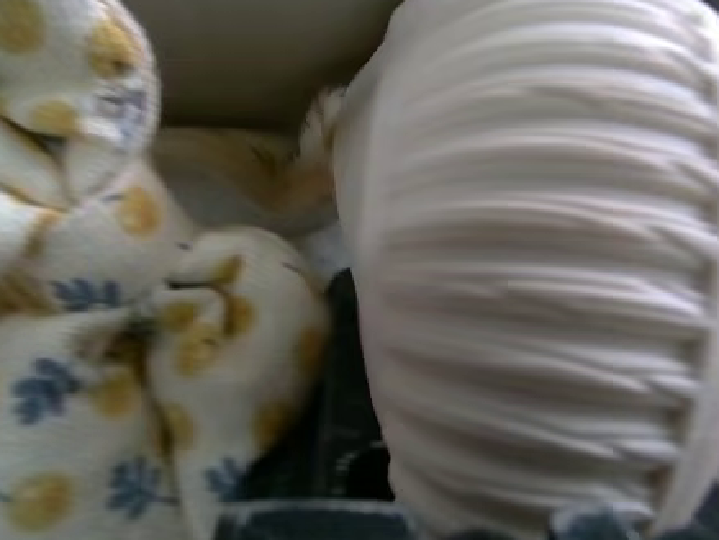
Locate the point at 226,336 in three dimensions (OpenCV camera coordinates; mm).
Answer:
(-14, 7, 69)

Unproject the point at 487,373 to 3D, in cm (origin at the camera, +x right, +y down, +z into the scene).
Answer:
(1.4, 1.1, 6.8)

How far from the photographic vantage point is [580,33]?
0.067m

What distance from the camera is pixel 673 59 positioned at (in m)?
0.065

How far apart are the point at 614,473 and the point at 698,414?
0.42 inches

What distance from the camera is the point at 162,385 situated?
0.068 metres

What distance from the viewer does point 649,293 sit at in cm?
6.4

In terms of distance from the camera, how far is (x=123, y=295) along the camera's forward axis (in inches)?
2.64

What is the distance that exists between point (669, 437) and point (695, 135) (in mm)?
32

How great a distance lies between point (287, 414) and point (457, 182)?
31 millimetres

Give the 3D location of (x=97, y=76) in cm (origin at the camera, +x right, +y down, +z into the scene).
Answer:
(-2.4, -1.8, 6.2)

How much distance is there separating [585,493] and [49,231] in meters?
0.059

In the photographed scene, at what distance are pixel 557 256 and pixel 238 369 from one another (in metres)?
0.035

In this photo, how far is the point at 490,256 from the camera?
0.067 meters

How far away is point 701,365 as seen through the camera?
0.065 metres

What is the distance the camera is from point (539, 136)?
0.218 feet

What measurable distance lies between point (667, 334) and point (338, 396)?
0.113ft

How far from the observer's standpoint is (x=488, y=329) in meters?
0.067
